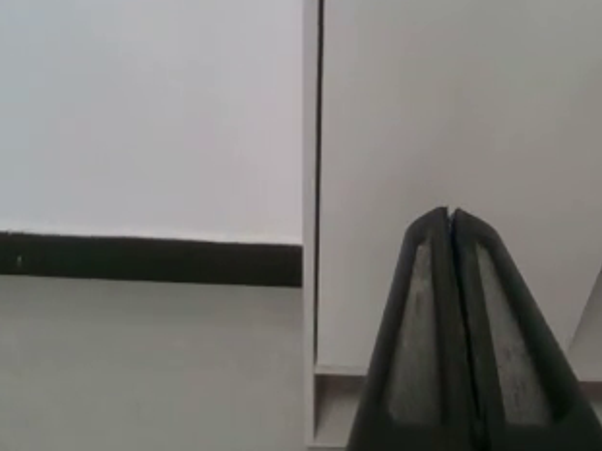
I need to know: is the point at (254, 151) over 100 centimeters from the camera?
nope
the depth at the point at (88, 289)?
Somewhere near 92.7 centimeters.
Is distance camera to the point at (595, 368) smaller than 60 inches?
yep
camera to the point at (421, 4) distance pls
About 39.7 centimeters from the camera.
